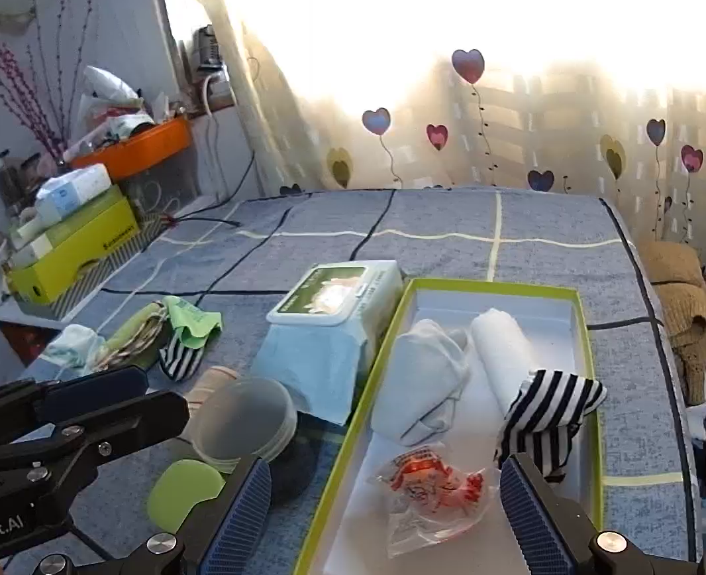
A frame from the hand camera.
is pixel column 618, row 309 more distant from the lens than pixel column 295, row 171
A) No B) Yes
Answer: A) No
I need the depth offset of pixel column 58, row 338 relative to the green-rimmed box at column 577, row 329, please.
A) 2.2 in B) 10.6 in C) 4.8 in D) 23.2 in
Answer: C) 4.8 in
For pixel column 273, row 70 and pixel column 326, row 242, which is farther from the camera?
A) pixel column 326, row 242 B) pixel column 273, row 70
Answer: B) pixel column 273, row 70
